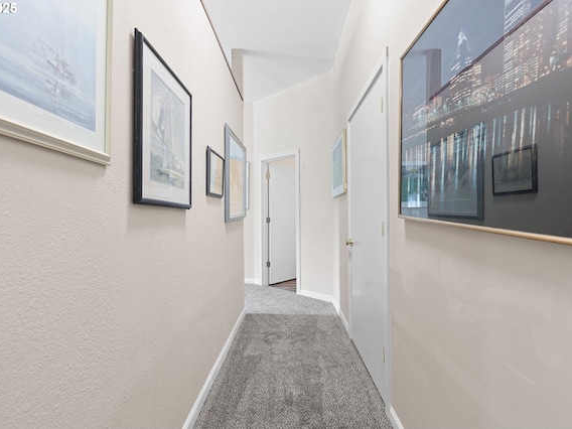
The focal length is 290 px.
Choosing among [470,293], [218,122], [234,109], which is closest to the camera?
[470,293]

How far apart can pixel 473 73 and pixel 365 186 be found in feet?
4.19

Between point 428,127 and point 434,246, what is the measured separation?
0.46 metres

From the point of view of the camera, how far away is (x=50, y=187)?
0.65 metres

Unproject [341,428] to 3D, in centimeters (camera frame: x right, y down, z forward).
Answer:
(30, 113, 152)

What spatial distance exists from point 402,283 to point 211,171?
1.31m

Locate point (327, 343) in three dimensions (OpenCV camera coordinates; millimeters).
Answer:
(366, 1125, 2497)

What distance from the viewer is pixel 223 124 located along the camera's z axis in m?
2.24

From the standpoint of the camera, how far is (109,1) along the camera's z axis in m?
0.85

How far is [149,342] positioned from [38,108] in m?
0.85

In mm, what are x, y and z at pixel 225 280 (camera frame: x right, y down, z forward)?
(-483, 526, 2310)

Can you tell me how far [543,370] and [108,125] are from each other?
1.25 metres

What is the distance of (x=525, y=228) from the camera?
63cm

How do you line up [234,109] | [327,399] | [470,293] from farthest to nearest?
[234,109] > [327,399] > [470,293]

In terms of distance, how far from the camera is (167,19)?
1.27 meters

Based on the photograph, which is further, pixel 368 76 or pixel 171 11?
pixel 368 76

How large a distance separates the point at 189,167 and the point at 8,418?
1.11 m

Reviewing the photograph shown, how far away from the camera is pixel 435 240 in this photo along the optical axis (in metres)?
1.10

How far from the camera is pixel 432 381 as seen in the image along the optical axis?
1116 mm

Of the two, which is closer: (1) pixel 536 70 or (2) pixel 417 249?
(1) pixel 536 70

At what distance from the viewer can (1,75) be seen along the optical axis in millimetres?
525

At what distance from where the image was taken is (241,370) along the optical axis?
6.80 feet

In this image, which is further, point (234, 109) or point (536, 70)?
point (234, 109)
